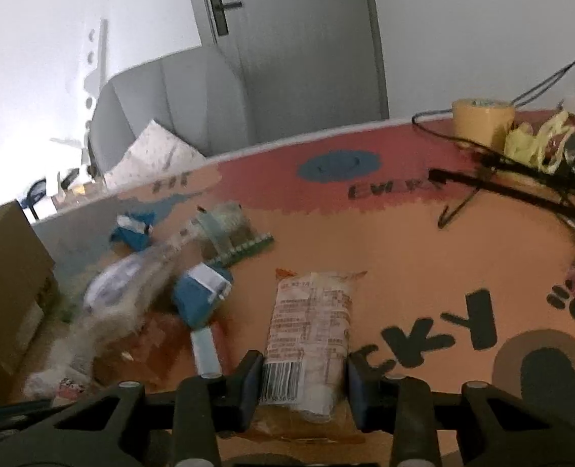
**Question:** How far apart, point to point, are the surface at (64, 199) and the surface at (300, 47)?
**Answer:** 1.39 m

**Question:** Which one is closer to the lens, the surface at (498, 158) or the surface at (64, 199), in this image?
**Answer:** the surface at (498, 158)

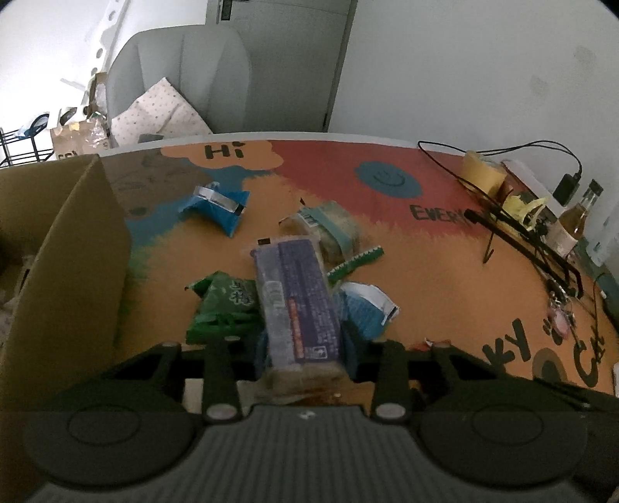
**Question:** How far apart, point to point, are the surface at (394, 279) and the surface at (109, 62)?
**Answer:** 1.82 m

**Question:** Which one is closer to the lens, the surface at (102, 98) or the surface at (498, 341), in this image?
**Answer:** the surface at (498, 341)

